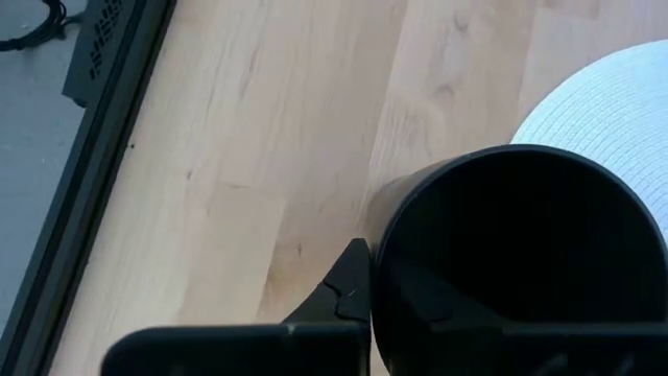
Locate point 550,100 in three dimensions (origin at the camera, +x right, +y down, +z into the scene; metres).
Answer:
(0.148, -0.063, 0.233)

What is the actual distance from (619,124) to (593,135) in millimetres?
21

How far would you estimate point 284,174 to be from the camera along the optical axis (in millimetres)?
218

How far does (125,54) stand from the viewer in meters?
0.208

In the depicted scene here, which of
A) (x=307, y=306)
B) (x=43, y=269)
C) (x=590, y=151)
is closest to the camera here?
(x=307, y=306)

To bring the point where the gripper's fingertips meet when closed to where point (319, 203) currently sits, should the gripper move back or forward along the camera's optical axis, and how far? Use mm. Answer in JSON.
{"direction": "forward", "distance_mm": 107}

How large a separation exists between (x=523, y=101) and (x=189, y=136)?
0.743 ft

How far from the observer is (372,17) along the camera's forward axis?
9.20 inches

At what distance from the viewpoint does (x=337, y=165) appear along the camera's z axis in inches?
8.68

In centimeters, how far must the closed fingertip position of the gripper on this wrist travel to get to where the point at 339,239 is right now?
10.6

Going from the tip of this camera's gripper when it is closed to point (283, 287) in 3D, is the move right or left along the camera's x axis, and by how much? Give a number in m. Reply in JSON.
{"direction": "left", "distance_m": 0.043}

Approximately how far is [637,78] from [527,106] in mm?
83

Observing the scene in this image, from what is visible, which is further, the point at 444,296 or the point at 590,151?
the point at 590,151

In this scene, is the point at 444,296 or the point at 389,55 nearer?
the point at 444,296

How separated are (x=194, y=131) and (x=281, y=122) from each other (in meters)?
0.056

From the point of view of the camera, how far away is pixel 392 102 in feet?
0.747

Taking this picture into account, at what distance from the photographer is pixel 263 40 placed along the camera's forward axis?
227 mm

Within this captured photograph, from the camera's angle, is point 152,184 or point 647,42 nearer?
point 152,184

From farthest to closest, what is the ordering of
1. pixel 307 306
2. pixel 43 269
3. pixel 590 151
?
pixel 590 151
pixel 43 269
pixel 307 306

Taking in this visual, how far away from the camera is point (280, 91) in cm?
22.4

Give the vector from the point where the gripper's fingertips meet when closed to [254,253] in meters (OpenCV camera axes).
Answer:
(-0.062, 0.019, 0.101)

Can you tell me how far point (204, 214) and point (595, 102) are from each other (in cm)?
27.6

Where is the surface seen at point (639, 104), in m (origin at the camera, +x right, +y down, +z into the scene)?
(0.213, -0.061, 0.235)

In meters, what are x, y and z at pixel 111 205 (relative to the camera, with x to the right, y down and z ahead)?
(-0.140, 0.008, 0.209)

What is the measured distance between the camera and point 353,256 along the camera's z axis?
9.1cm

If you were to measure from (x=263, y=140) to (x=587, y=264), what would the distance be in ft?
0.588

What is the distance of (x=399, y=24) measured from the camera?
0.234 meters
